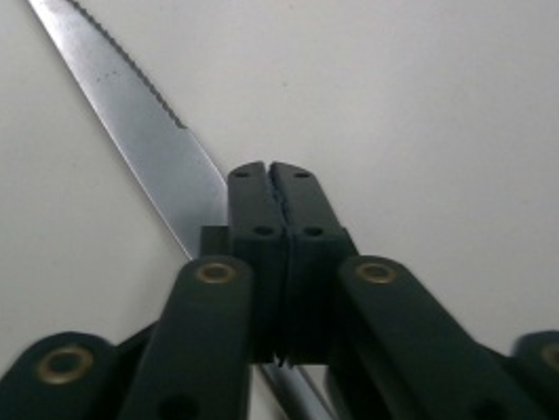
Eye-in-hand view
The direct distance between point 444,161 and the tray seen at 473,125 works out to 0.6 inches.
The distance between the lens and the tray seen at 473,125 is 6.0 inches.
Measured in 3D, the distance from point 465,199 to the knife seen at 138,125 is 4.0 inches.
The camera depth at the knife seen at 138,125 is 5.2 inches.
The distance of point 382,134 from point 193,102 is about 2.3 inches.
